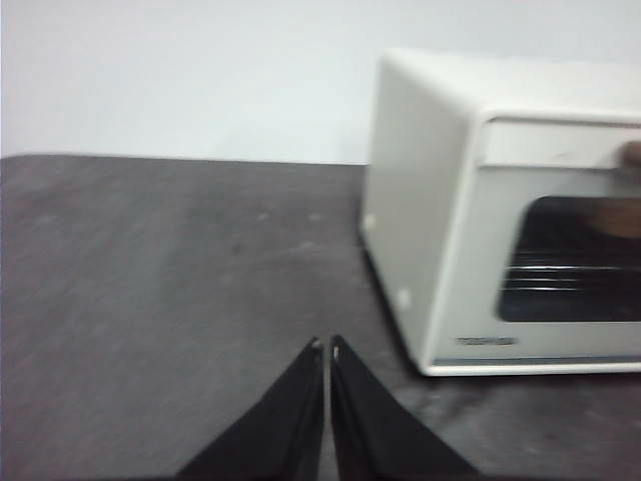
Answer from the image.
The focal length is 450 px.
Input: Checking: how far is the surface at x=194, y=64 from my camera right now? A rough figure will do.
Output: 634 mm.
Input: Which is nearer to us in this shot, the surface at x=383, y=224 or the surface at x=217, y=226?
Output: The surface at x=383, y=224.
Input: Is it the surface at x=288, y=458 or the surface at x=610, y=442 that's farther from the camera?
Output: The surface at x=610, y=442.
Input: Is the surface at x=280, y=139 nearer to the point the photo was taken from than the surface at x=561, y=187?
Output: No.
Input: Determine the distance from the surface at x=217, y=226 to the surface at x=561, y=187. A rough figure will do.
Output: 373 mm.
